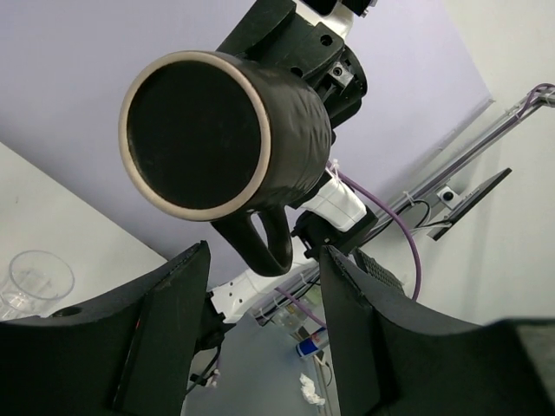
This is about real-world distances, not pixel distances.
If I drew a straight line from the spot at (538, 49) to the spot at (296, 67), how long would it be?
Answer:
98.5 centimeters
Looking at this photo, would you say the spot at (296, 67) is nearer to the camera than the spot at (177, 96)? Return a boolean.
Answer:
false
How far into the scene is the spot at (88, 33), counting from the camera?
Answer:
66.5 centimeters
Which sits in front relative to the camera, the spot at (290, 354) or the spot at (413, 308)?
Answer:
the spot at (413, 308)
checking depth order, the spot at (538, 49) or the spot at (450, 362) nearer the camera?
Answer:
the spot at (450, 362)
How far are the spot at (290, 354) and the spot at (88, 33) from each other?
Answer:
94.7 centimeters
